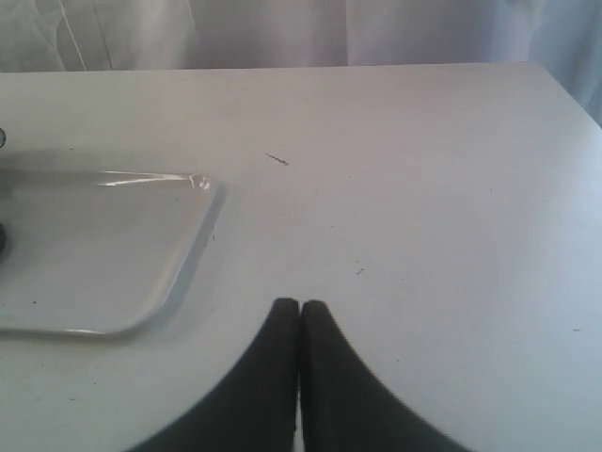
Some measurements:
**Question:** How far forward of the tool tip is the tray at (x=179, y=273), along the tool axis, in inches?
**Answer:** About 8.6 inches

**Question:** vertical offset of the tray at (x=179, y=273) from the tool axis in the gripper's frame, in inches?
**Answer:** 4.1 inches down

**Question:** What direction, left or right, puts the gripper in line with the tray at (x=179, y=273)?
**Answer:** Left

